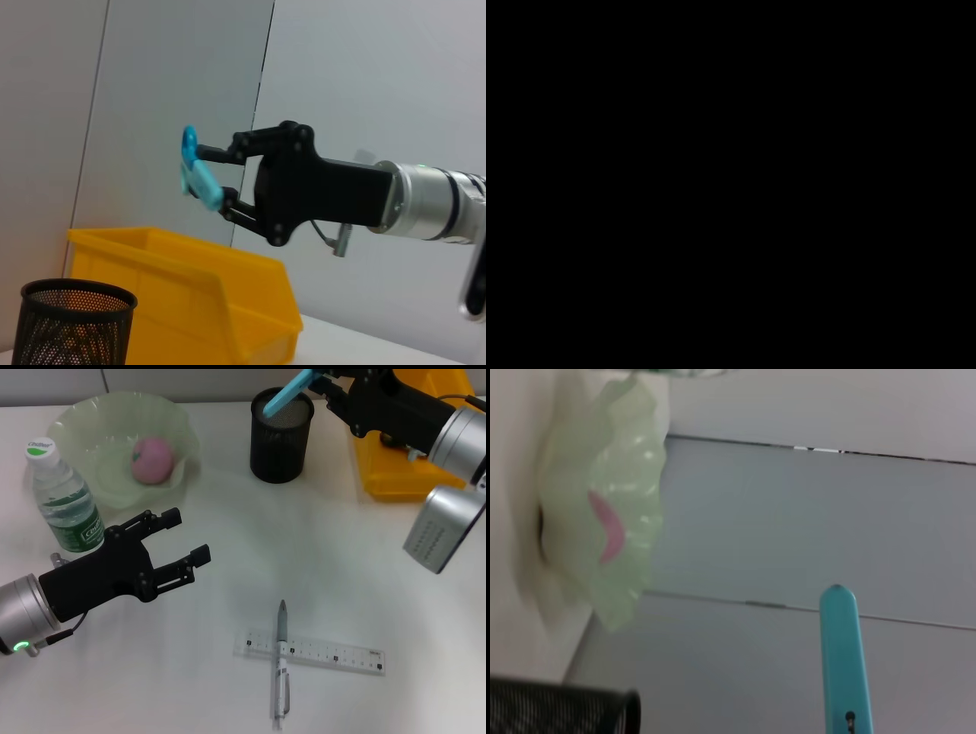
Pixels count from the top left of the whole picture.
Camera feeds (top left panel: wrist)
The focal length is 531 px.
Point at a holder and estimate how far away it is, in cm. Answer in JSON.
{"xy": [72, 330], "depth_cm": 35.0}
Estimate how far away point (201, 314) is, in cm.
46.5
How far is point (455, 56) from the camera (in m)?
0.80
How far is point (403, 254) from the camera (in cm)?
81.5
